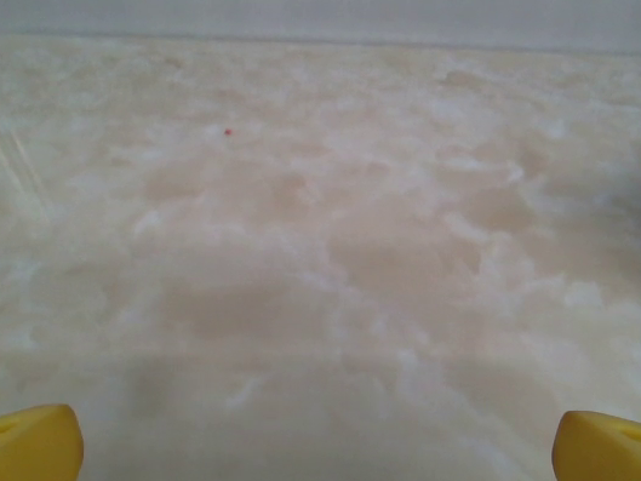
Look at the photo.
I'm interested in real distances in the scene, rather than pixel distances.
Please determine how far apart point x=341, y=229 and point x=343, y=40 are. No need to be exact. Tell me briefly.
About 0.26 m apart.
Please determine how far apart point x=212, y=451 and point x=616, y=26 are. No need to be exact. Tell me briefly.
About 0.48 m apart.
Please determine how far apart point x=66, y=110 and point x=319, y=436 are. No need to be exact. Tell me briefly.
About 0.26 m apart.
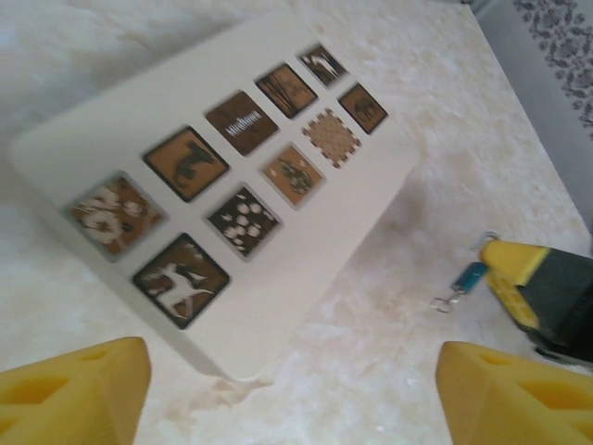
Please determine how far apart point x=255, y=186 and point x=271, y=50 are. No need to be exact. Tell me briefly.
About 0.12 m apart.
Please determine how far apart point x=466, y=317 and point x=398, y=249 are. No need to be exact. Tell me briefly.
About 0.11 m apart.
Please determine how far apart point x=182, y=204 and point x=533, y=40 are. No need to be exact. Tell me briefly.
About 0.71 m apart.
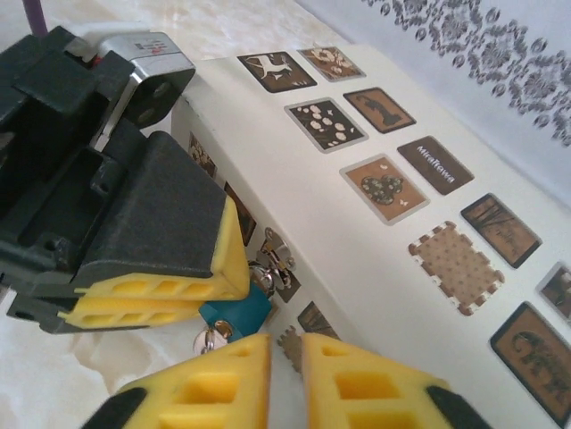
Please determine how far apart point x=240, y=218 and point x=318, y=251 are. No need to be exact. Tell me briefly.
About 0.05 m apart.
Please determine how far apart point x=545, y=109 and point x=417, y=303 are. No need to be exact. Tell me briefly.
About 0.38 m apart.
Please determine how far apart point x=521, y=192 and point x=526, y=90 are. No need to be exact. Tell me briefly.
About 0.26 m apart.
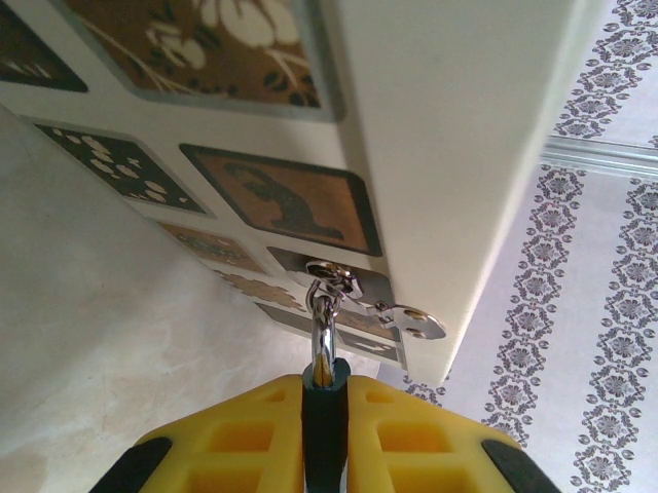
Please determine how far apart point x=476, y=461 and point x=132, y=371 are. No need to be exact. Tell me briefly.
About 0.10 m apart.
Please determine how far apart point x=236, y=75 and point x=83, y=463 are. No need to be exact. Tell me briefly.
About 0.11 m apart.
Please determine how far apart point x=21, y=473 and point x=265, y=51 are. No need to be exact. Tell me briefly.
About 0.11 m apart.
